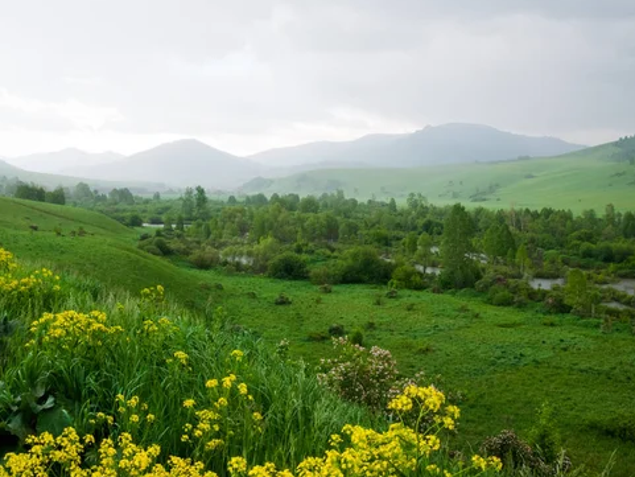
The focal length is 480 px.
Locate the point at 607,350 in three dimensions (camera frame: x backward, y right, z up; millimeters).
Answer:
(-41122, 24738, -9609)

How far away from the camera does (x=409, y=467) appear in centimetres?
425

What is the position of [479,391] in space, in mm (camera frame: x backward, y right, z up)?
(-30151, 10204, -9659)

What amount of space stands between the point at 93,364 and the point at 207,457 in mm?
2587

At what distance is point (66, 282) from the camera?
1236 cm

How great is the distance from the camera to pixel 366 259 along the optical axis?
79.8 meters

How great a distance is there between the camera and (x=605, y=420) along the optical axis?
1011 inches

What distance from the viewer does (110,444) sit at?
4.51 metres

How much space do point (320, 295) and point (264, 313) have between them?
1428 centimetres

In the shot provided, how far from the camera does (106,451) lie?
168 inches

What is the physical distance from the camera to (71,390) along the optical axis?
21.0ft

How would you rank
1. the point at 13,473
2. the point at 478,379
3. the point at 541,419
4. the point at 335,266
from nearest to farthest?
the point at 13,473, the point at 541,419, the point at 478,379, the point at 335,266

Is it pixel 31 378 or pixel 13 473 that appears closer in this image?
pixel 13 473

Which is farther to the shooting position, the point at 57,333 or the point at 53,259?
the point at 53,259

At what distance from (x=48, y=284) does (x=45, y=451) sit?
7.27 metres

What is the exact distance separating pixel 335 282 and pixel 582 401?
162 feet

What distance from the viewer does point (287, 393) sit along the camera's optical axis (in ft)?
22.7

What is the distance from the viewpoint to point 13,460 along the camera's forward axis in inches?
151

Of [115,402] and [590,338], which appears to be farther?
[590,338]

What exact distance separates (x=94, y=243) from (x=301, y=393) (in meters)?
58.2

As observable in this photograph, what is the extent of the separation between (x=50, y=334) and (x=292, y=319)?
43939mm

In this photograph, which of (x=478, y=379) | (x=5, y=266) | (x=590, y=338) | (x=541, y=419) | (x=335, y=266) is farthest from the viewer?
(x=335, y=266)

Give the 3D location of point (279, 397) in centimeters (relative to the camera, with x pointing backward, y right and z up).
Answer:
(-679, -55, -226)
